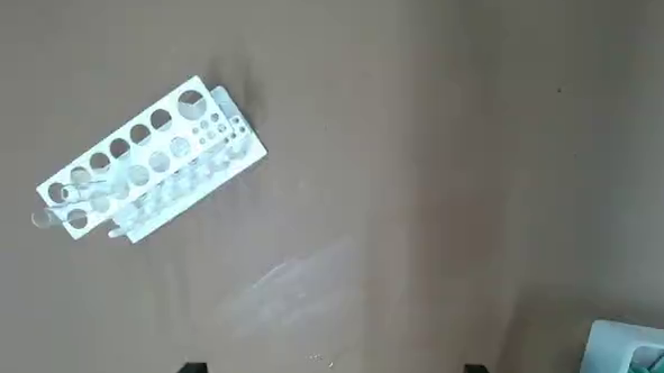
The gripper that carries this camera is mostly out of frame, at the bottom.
the white test-tube rack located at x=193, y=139 horizontal side vs hand	left
the white test-tube rack observed depth	46.0 cm
